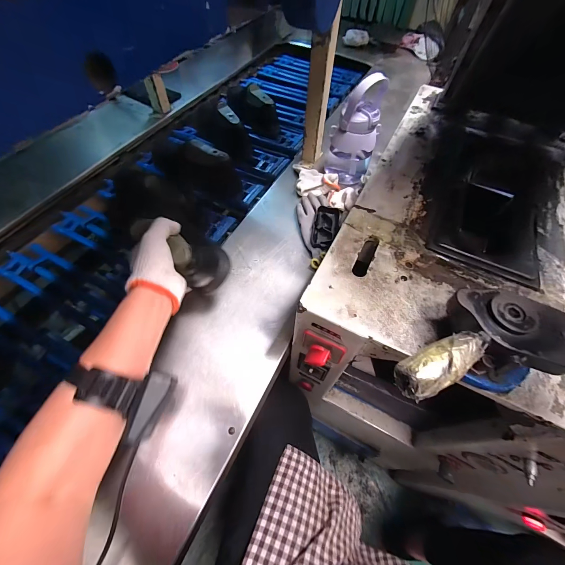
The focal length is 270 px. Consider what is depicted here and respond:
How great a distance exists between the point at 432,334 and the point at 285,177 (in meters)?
0.55

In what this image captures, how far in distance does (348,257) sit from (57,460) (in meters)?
0.38

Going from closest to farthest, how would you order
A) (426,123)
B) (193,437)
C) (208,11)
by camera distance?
(208,11) < (193,437) < (426,123)

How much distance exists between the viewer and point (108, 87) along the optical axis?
243 mm

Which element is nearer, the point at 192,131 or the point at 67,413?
the point at 67,413

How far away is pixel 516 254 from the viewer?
40.2 centimetres

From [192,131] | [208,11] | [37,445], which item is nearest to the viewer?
[37,445]

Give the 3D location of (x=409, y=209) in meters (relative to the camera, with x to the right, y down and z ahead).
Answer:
(0.205, -0.119, 0.442)

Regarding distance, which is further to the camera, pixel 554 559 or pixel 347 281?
pixel 554 559

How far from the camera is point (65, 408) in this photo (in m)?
0.26

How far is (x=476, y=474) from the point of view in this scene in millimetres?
548

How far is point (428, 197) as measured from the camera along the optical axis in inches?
18.06

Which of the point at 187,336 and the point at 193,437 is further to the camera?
the point at 187,336

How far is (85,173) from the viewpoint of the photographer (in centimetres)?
71.1

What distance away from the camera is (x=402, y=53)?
1239mm

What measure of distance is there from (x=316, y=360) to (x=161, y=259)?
0.813 ft

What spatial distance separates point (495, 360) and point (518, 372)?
40mm

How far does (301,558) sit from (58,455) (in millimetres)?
365

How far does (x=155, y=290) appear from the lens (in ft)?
1.10

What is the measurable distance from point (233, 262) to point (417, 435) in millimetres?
537

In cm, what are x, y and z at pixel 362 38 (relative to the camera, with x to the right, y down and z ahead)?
(35.2, -107.3, 119.9)

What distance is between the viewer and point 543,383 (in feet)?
0.97

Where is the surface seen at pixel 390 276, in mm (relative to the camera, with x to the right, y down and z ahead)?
(147, -8, 369)
